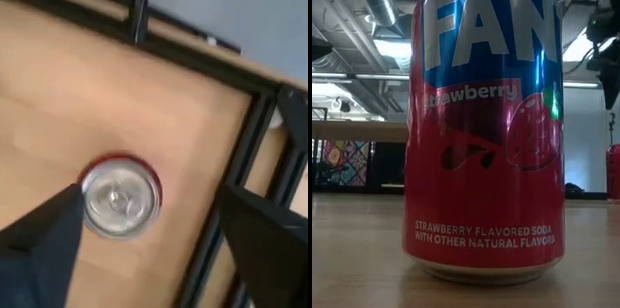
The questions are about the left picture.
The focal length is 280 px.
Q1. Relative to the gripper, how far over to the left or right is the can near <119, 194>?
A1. Close to 0.5 in to the left.

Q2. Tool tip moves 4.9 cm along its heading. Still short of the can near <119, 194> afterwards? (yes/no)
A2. yes

